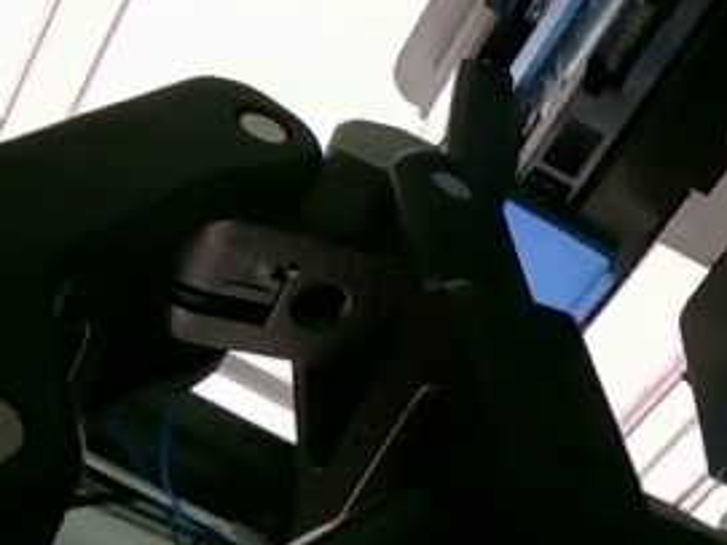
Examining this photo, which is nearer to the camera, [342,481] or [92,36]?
[342,481]

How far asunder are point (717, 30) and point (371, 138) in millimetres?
46

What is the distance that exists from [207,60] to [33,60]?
2.00 inches

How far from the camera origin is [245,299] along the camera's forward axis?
0.354 ft

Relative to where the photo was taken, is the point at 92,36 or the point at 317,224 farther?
the point at 92,36

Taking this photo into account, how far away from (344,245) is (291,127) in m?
0.015

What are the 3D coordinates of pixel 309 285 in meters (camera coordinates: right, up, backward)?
(-0.005, -0.001, -0.108)

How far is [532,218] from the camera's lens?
144mm

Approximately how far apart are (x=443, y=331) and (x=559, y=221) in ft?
0.192

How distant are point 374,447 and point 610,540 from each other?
0.031 meters

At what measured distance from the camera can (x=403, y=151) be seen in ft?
0.402

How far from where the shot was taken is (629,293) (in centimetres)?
32.7

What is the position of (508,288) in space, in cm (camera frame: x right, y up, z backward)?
(1.4, -0.2, -9.9)

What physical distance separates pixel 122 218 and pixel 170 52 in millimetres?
230

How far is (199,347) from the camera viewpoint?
10.9 centimetres

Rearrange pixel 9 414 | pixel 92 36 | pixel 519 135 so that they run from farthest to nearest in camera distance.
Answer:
pixel 92 36 → pixel 519 135 → pixel 9 414

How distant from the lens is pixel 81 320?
0.091 meters

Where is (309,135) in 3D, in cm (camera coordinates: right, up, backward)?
(-0.5, 1.4, -11.3)

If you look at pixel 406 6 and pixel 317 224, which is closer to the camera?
pixel 317 224

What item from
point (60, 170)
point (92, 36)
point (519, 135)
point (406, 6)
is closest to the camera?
point (60, 170)

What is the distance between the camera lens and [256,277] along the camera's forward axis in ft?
0.348

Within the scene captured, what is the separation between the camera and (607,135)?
5.51 inches

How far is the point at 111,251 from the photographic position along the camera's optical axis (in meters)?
0.091
